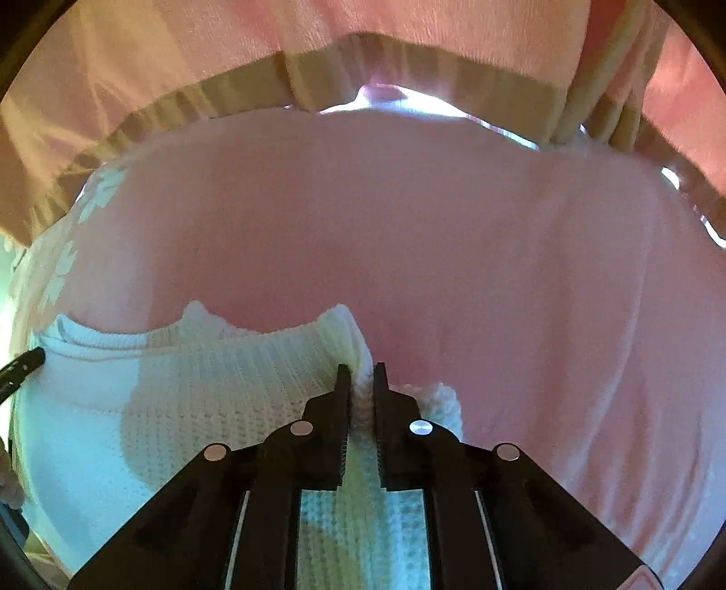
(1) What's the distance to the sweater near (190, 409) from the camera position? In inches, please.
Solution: 4.5 inches
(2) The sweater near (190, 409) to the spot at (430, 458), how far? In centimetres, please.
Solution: 11.7 centimetres
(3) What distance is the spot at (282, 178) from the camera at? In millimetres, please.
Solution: 192 millimetres
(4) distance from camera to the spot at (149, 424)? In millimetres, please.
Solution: 110 millimetres
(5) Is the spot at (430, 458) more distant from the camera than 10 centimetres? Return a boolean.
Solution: false
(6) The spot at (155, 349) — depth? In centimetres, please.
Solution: 13.1 centimetres
